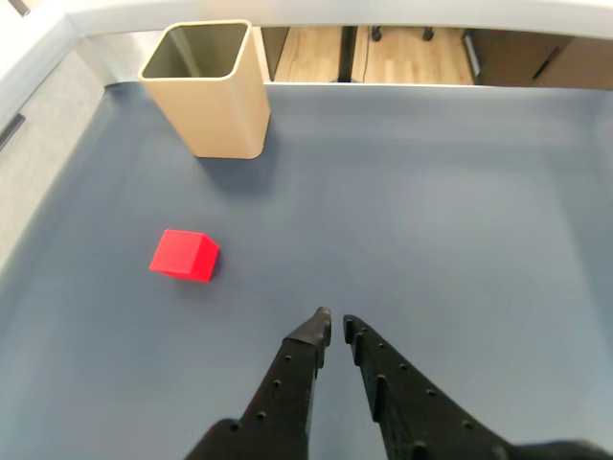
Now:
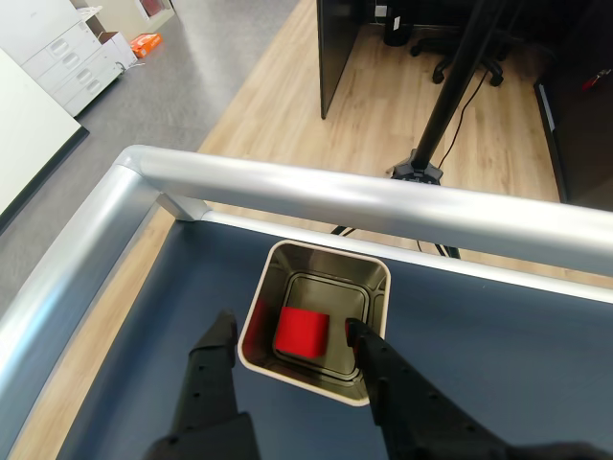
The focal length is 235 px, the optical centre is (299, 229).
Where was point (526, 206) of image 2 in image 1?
out of view
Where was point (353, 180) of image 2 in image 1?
out of view
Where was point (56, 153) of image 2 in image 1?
out of view
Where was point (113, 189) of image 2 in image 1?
out of view
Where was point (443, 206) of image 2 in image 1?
out of view
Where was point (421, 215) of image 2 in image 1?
out of view
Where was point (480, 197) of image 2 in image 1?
out of view
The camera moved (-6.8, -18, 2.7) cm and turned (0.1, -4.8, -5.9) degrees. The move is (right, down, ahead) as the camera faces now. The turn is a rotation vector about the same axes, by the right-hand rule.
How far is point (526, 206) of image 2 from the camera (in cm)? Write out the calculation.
Match in image 1: out of view, so can't triangulate
Estimated depth ~ 13.7 cm
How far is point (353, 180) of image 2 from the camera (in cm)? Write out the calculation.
Match in image 1: out of view, so can't triangulate
Estimated depth ~ 15.1 cm
